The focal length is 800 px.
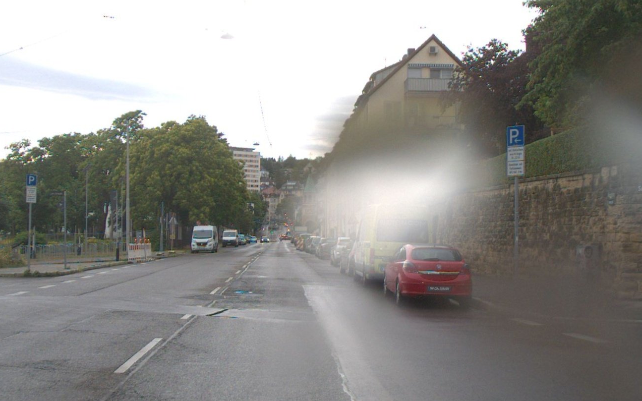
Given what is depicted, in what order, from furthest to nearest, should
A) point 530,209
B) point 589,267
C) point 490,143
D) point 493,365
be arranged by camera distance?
point 490,143
point 530,209
point 589,267
point 493,365

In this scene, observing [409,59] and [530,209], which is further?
[409,59]

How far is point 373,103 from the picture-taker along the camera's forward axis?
68.7 m

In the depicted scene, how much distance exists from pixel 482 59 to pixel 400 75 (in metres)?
35.2

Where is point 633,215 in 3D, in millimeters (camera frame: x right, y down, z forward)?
(6850, 313, 17652)

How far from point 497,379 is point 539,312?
8.29 m

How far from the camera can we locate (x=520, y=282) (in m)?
23.6

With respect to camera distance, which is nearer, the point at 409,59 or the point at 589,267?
the point at 589,267

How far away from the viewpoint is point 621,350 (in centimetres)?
1030

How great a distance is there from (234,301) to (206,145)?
62.0 meters

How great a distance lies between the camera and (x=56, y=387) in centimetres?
790

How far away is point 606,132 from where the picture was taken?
65.7 ft

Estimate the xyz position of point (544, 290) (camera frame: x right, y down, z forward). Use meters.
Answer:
(5.50, 2.13, 19.76)

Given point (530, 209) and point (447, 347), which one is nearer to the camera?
point (447, 347)

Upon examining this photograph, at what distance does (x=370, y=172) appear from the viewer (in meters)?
68.4

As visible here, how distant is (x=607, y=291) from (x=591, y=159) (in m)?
3.99

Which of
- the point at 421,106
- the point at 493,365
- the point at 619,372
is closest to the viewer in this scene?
the point at 619,372

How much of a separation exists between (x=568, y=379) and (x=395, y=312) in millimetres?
8420

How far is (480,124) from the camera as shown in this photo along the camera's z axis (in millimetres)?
33547

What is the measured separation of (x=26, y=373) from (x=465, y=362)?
5.04m

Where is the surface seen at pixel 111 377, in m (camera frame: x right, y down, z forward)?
(-2.21, 1.78, 8.35)

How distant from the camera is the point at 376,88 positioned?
68551 mm

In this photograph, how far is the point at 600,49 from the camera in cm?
1978
